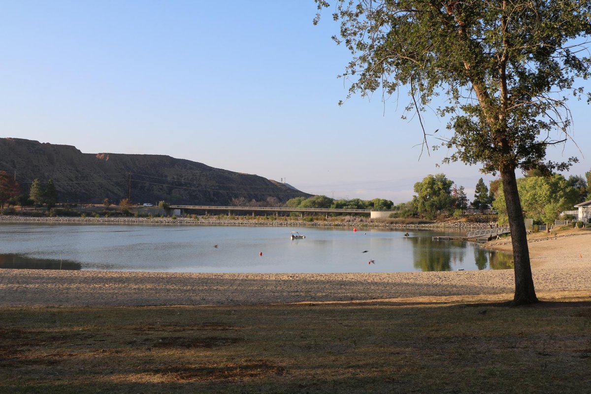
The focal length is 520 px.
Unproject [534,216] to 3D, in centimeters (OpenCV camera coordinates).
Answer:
(2668, 223, 5781)

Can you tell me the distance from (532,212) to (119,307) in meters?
52.3

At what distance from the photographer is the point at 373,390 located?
5383mm

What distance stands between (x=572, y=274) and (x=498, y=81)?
13829mm

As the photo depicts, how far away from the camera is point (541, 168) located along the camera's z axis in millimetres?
12008

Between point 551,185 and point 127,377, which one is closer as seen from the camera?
point 127,377

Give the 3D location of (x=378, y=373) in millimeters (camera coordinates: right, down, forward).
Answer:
(969, 2049, 6000)

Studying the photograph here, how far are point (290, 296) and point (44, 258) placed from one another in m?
24.9

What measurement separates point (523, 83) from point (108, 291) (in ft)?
48.3

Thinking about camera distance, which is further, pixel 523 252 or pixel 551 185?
pixel 551 185

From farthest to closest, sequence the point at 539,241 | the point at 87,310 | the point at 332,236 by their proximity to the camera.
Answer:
the point at 332,236 > the point at 539,241 > the point at 87,310

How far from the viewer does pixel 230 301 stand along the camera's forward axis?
16422 mm

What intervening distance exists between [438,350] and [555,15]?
7862 millimetres

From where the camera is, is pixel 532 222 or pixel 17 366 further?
pixel 532 222

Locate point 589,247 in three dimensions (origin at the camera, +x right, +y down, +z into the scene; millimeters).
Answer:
(21150, 3664, 37156)

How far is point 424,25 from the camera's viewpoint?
11.0m

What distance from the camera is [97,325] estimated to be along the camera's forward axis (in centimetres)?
973

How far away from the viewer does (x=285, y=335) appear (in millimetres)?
8664

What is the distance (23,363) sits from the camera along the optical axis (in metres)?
6.52

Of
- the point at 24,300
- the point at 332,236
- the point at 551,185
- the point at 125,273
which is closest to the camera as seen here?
the point at 24,300

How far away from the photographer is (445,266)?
3300cm

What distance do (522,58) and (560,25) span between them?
99 cm

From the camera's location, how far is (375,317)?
1072 centimetres
